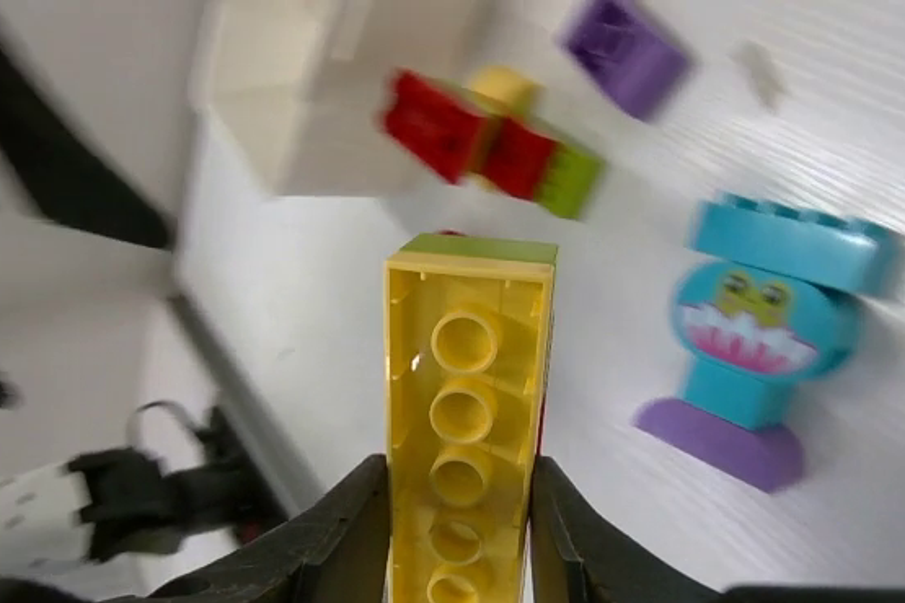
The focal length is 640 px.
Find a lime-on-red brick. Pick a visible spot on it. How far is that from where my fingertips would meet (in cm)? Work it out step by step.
Where the fingertips would meet: at (460, 468), depth ≈ 14.9 cm
Lime-on-red brick: at (441, 129), depth ≈ 28.4 cm
Ahead = object depth - fingertip depth = 28.4 - 14.9 = 13.5 cm
Right of the fingertips ≈ -1.4 cm
Down from the fingertips ≈ -13.3 cm
Straight-line distance = sqrt(ahead^2 + right^2 + down^2) = sqrt(13.5^2 + (-1.4)^2 + (-13.3)^2) = 19.0 cm
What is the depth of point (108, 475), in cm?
50.7
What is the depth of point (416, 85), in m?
0.294
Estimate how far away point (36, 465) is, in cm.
79.8
